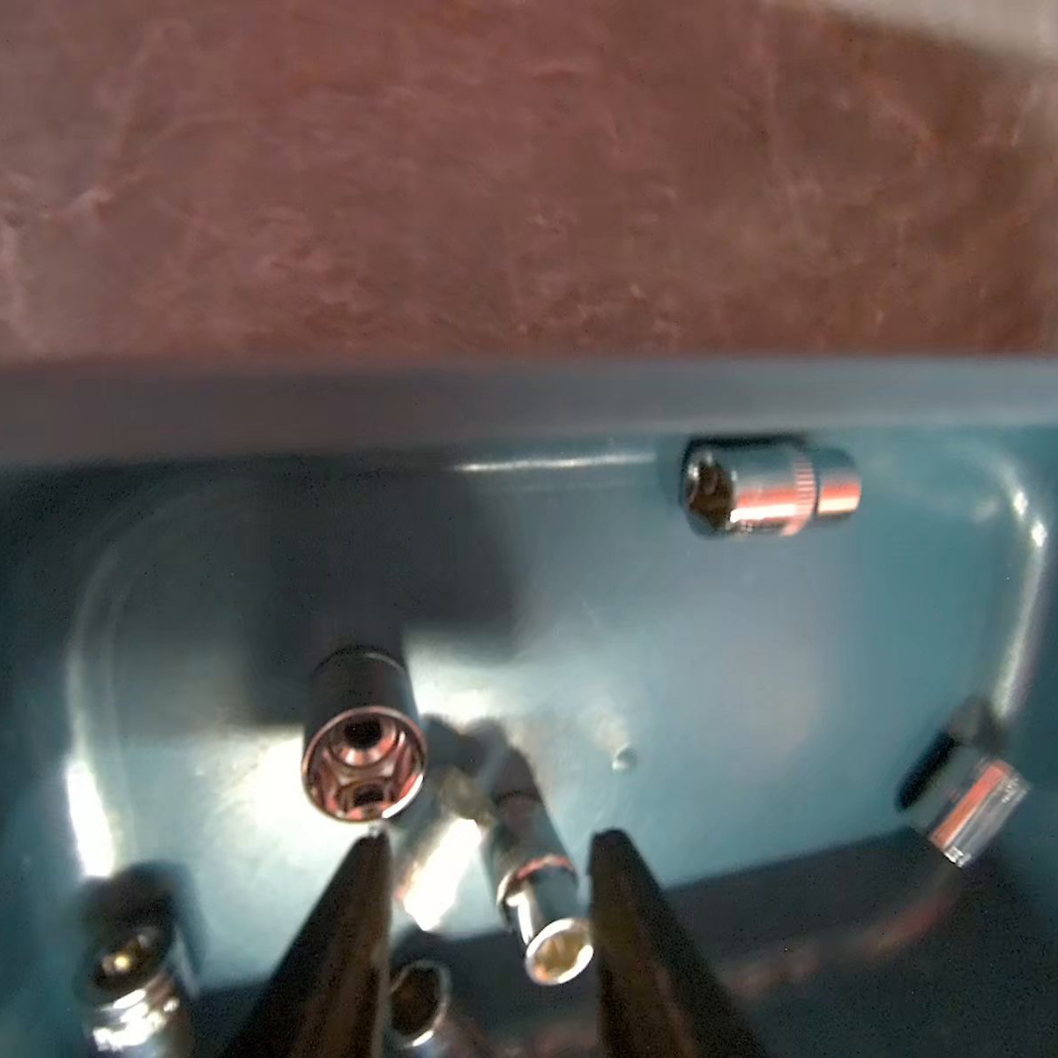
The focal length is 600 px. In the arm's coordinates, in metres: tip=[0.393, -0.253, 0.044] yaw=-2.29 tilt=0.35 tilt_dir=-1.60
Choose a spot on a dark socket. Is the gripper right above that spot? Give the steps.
Dark socket: pixel (364, 741)
Where the gripper would land: (453, 756)
Error right in the picture ≈ -0.018 m
Error up in the picture ≈ 0.017 m
Picture right, in the arm's axes = (cos(yaw), sin(yaw)) = (cos(-2.29), sin(-2.29)) = (-0.659, -0.752)
Picture up, in the arm's axes = (-sin(yaw), cos(yaw)) = (0.752, -0.659)
Move = error right × picture right + error up × picture up = -0.018 × (-0.659, -0.752) + 0.017 × (0.752, -0.659) = (0.025, 0.002) m
Target = tip + move = (0.393, -0.253) + (0.025, 0.002) = (0.418, -0.251) m
Distance to move = √(0.025² + 0.002²) = 0.025 m
Lined up (within 0.02 m)? 0.025 ≥ 0.02, so no
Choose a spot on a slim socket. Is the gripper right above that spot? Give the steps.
Slim socket: pixel (543, 908)
Where the gripper would land: (453, 756)
Error right in the picture ≈ 0.010 m
Error up in the picture ≈ -0.015 m
Picture right, in the arm's axes = (cos(yaw), sin(yaw)) = (cos(-2.29), sin(-2.29)) = (-0.659, -0.752)
Picture up, in the arm's axes = (-sin(yaw), cos(yaw)) = (0.752, -0.659)
Move = error right × picture right + error up × picture up = 0.010 × (-0.659, -0.752) + (-0.015) × (0.752, -0.659) = (-0.018, 0.002) m
Target = tip + move = (0.393, -0.253) + (-0.018, 0.002) = (0.375, -0.251) m
Distance to move = √((-0.018)² + 0.002²) = 0.018 m
Lined up (within 0.02 m)? 0.018 < 0.02, so yes
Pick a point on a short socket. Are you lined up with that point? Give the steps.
Short socket: pixel (772, 485)
Where the gripper would land: (453, 756)
Error right in the picture ≈ 0.057 m
Error up in the picture ≈ 0.051 m
Picture right, in the arm's axes = (cos(yaw), sin(yaw)) = (cos(-2.29), sin(-2.29)) = (-0.659, -0.752)
Picture up, in the arm's axes = (-sin(yaw), cos(yaw)) = (0.752, -0.659)
Move = error right × picture right + error up × picture up = 0.057 × (-0.659, -0.752) + 0.051 × (0.752, -0.659) = (0.001, -0.076) m
Target = tip + move = (0.393, -0.253) + (0.001, -0.076) = (0.394, -0.329) m
Distance to move = √(0.001² + (-0.076)²) = 0.076 m
Lined up (within 0.02 m)? 0.076 ≥ 0.02, so no
